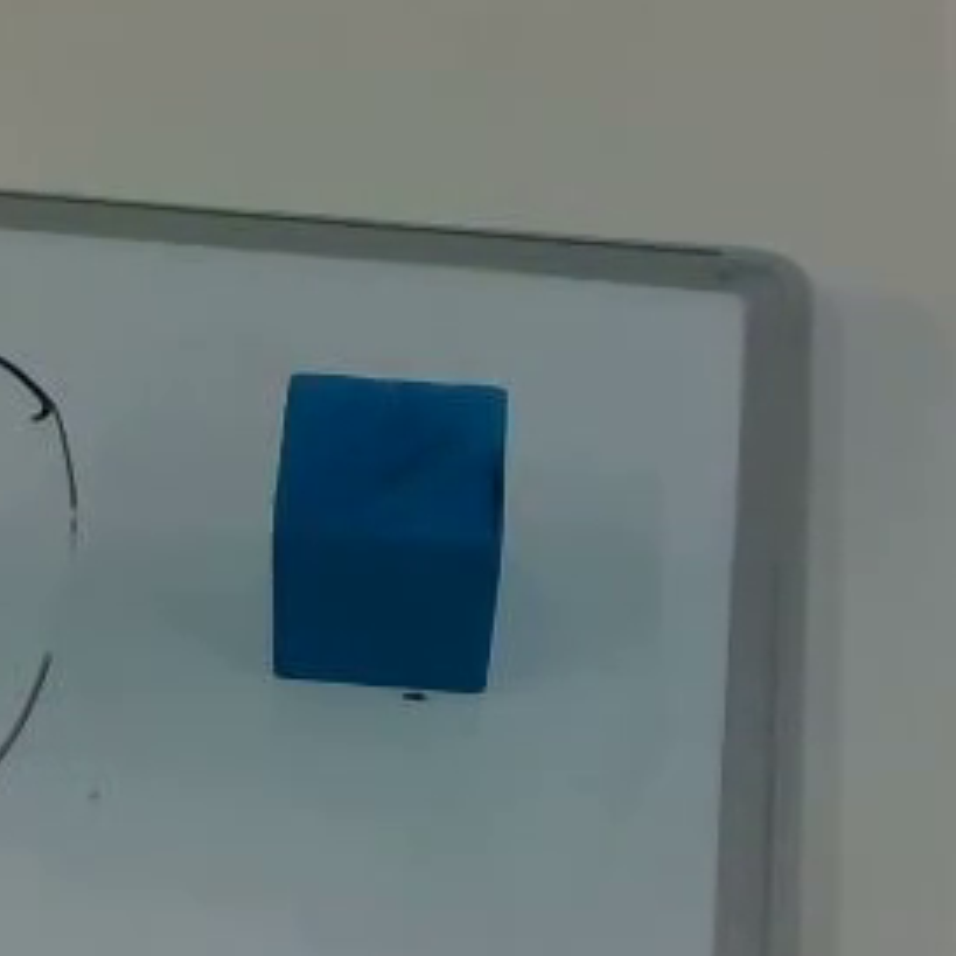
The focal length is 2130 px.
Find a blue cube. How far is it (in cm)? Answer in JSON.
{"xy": [390, 474], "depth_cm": 45.3}
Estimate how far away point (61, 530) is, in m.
0.518
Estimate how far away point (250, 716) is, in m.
0.477
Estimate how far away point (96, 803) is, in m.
0.463
